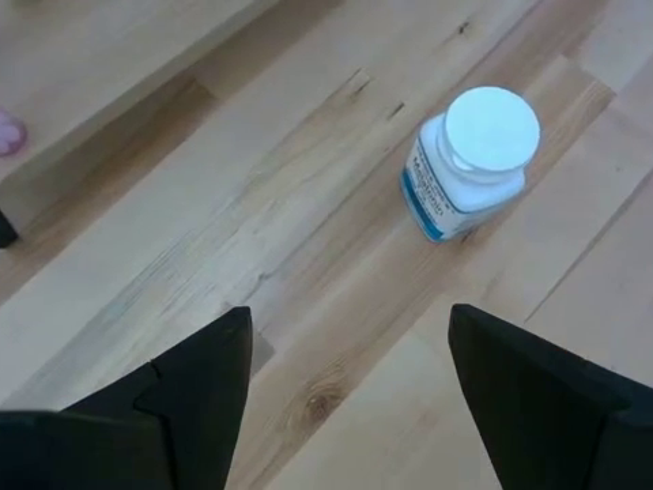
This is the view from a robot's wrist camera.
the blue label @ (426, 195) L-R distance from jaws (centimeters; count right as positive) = 4.8
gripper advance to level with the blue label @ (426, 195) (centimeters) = 12.3
